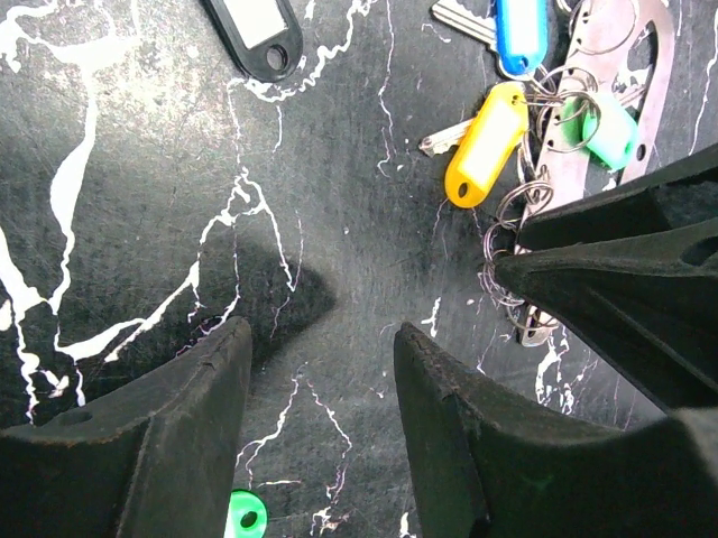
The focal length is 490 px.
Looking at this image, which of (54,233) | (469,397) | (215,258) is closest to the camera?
(469,397)

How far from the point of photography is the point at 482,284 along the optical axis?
20.2 centimetres

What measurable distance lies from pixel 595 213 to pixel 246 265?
120 mm

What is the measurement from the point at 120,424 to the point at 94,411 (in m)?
0.01

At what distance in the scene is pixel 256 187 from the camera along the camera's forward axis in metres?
0.14

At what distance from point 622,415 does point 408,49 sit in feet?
0.80

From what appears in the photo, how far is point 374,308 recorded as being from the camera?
0.17 meters

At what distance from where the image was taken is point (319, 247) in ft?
0.52

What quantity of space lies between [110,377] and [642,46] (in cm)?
25.7

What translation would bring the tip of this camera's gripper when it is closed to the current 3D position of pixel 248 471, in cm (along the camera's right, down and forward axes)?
(-2.5, 4.9, 1.2)

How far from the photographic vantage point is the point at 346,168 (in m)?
0.16

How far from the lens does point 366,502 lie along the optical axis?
0.19 metres

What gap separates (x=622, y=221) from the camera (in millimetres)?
166

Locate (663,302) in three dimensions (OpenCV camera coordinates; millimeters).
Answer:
(86, 9, 141)

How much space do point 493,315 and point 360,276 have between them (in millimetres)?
72

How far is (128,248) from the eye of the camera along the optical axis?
0.416 feet

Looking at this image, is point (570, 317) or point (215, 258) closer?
point (215, 258)

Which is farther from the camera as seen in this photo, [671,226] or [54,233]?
[671,226]

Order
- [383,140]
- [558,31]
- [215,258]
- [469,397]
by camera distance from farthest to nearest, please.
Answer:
[558,31] > [383,140] > [215,258] > [469,397]

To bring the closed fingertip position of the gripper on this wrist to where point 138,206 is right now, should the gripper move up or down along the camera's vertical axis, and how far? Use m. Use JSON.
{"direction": "up", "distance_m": 0.036}

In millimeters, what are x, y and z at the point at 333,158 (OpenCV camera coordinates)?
(-8, -35, 155)

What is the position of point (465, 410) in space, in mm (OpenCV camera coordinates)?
(17, 24, 81)

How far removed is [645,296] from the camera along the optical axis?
0.14 metres

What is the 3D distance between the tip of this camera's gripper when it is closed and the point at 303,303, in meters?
0.01

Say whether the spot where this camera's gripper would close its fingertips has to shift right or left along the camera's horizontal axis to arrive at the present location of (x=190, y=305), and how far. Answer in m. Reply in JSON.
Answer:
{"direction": "left", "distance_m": 0.037}

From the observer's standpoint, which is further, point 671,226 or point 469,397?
point 671,226

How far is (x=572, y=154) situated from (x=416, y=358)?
0.479 feet
